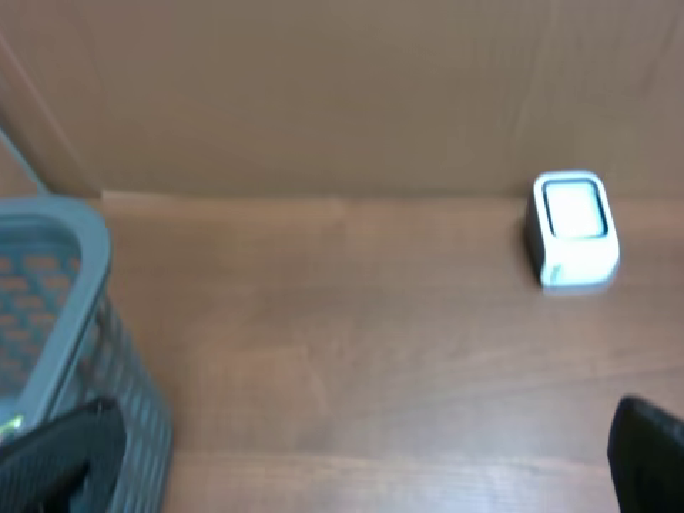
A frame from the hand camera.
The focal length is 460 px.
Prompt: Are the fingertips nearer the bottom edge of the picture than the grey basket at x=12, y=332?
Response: yes

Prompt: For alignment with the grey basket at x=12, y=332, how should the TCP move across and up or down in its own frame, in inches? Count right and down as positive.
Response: [-12.0, 6.5]

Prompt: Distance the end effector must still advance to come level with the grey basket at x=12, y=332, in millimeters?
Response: 263

